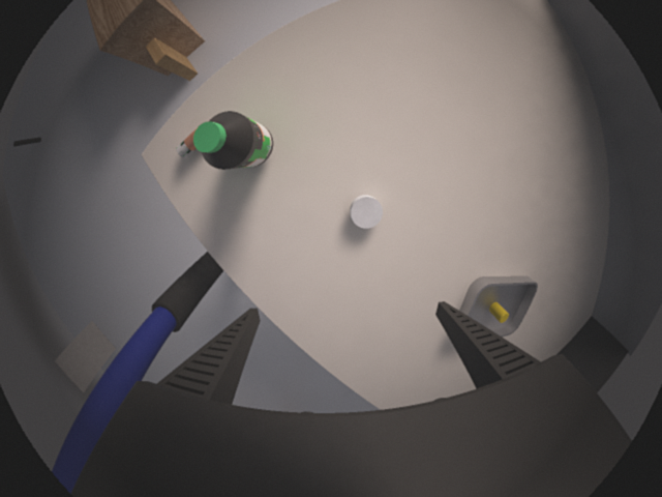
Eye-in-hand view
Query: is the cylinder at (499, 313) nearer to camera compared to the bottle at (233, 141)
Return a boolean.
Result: False
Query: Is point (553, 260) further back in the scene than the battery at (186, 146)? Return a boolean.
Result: True
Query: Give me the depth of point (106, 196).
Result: It's roughly 0.974 metres from the lens.
